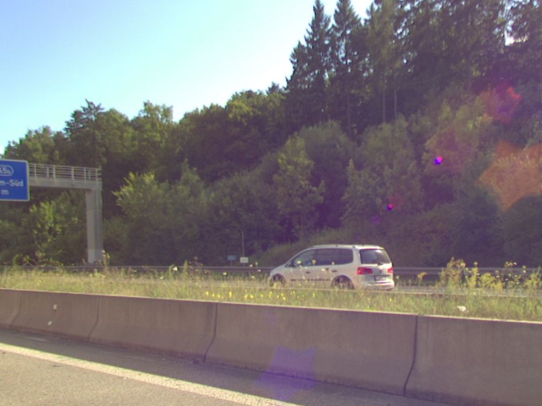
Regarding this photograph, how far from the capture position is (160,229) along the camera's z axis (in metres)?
50.8

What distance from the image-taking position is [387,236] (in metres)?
36.2

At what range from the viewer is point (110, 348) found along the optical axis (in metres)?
10.9

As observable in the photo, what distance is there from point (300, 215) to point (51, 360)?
32.0 meters

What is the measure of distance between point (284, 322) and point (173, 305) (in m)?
2.57

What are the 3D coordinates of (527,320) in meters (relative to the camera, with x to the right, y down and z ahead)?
(2.62, 1.16, 6.22)

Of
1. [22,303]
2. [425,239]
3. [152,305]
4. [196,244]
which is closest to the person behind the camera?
[152,305]

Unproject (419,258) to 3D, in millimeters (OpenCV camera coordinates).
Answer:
(3876, 1420, 16209)

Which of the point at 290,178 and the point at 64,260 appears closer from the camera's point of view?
the point at 290,178

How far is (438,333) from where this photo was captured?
20.9ft

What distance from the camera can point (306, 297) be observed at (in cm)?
944

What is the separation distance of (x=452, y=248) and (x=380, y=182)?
8.12 meters

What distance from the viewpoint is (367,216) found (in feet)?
151

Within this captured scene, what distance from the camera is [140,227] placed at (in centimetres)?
5265

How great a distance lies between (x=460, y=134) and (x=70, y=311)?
25.5 meters

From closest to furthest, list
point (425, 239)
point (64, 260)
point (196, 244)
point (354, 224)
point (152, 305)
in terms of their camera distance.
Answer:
1. point (152, 305)
2. point (425, 239)
3. point (354, 224)
4. point (196, 244)
5. point (64, 260)

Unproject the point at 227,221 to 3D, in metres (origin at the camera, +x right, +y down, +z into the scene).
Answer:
(-2.94, 1.26, 44.65)

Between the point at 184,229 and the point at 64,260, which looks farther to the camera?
the point at 64,260

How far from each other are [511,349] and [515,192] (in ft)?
73.0

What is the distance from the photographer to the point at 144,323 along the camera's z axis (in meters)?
10.5

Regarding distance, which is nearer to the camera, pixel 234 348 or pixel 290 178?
pixel 234 348

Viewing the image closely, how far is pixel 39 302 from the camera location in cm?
1357

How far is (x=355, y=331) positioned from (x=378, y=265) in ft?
34.0
